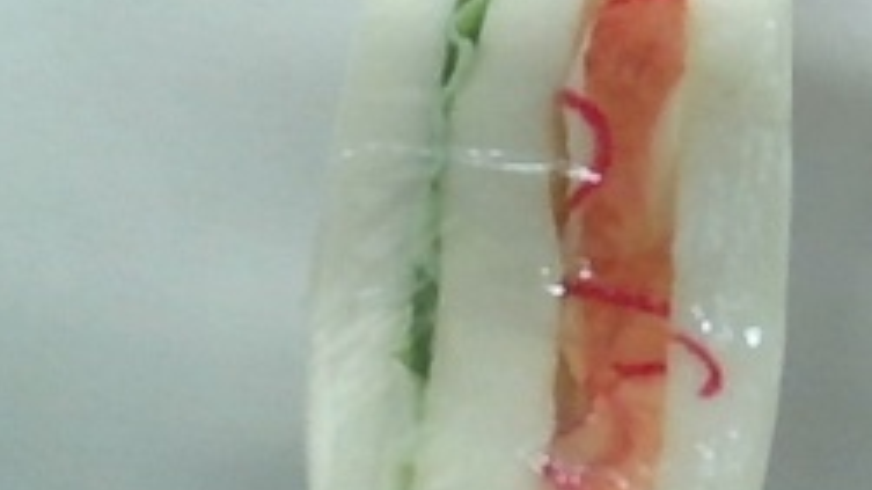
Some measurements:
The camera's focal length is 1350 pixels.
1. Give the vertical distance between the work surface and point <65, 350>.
Around 0.0 inches.
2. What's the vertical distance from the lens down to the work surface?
Around 9.4 inches.
